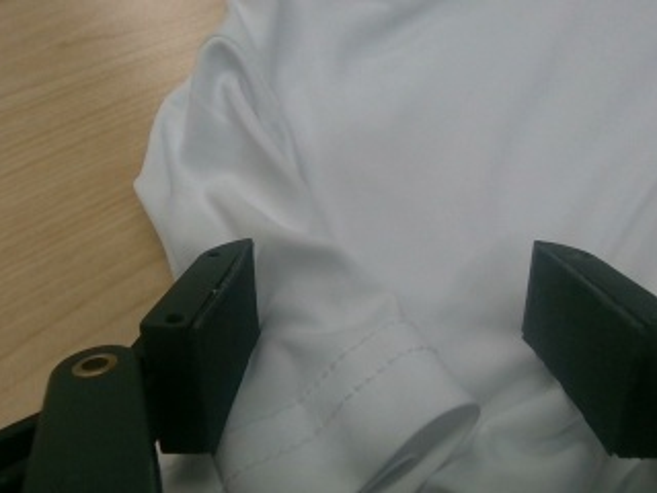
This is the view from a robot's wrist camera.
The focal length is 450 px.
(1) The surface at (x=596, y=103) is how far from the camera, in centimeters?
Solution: Maybe 13.1 centimeters.
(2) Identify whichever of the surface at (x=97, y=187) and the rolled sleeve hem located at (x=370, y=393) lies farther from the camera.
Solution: The surface at (x=97, y=187) lies farther out.
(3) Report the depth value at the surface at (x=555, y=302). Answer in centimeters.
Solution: 8.1 centimeters, roughly.
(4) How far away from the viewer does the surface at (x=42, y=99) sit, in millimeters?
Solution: 149 millimeters from the camera.
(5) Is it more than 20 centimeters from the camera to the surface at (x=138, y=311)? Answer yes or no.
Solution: No
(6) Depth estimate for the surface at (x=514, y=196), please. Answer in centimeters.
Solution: The surface at (x=514, y=196) sits about 11.2 centimeters away.
